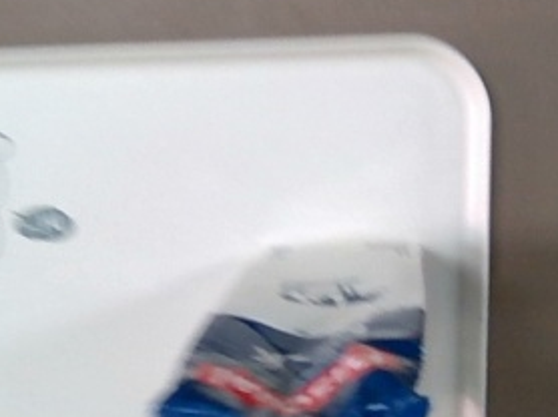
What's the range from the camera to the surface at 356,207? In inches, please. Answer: I'd estimate 13.2 in.
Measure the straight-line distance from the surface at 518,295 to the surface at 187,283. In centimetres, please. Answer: It's about 14.7 cm.
